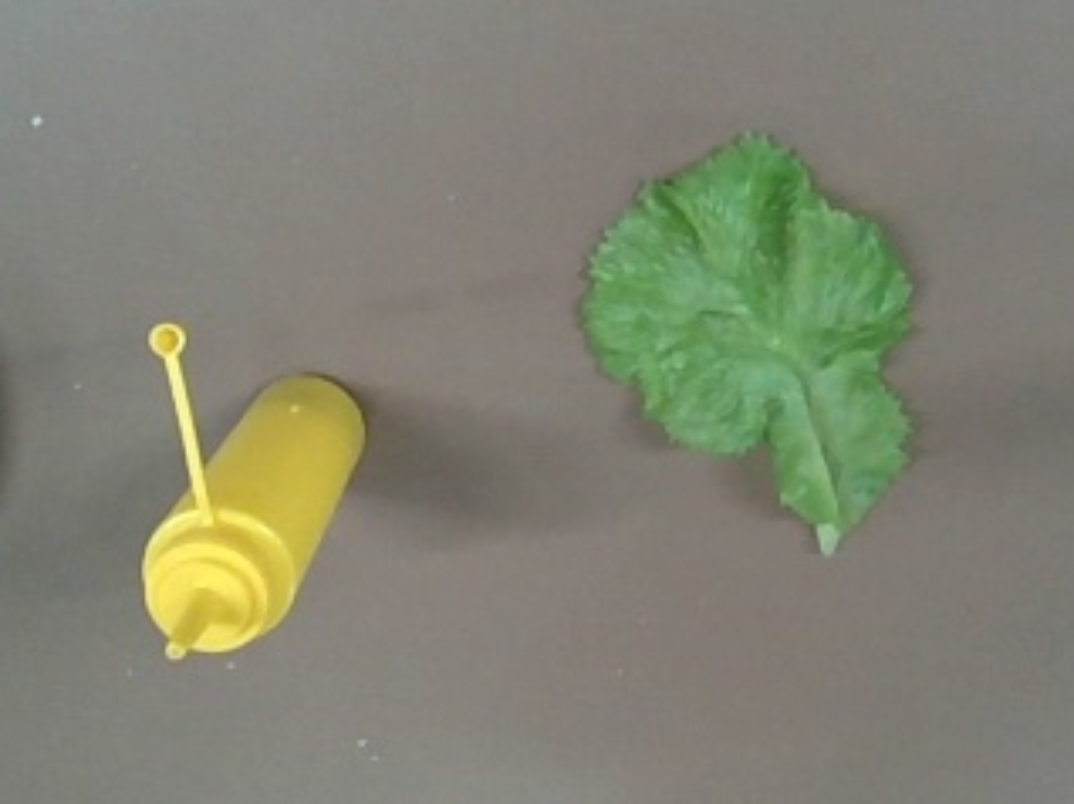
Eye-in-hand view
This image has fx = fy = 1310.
Suppose a toss meant for the lettuce leaf hit the yellow squeeze bottle at pixel (x=234, y=552) instead. Did it go wide to the left or right of the target, as seen by the camera?
A) right
B) left
B) left
Splitting the photo down the middle, which half would be safe to throw away if the lettuce leaf is needed, left or right?
A) right
B) left
B) left
Suppose I mirror this picture across its horizontal axis. Would the yellow squeeze bottle at pixel (x=234, y=552) then appear on the right or left?
A) right
B) left
B) left
